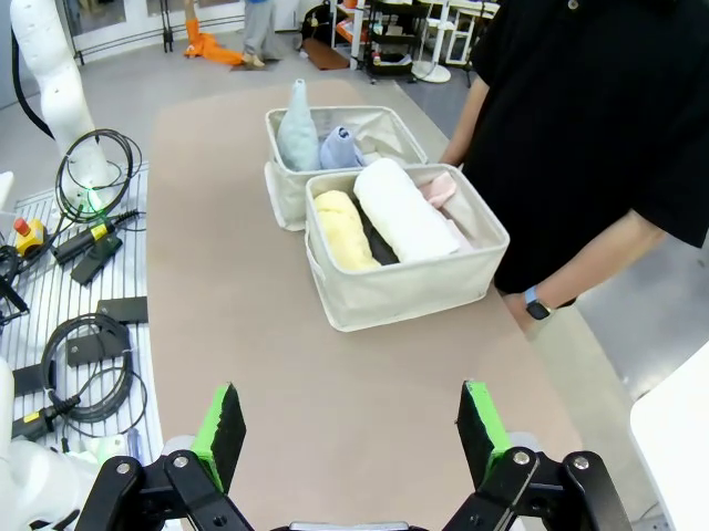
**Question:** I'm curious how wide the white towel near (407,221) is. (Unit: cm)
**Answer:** It measures about 8.6 centimetres.

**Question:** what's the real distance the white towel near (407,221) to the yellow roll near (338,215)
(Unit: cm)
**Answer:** roughly 11.4 centimetres

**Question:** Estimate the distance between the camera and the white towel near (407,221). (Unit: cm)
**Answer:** 59.0 centimetres.

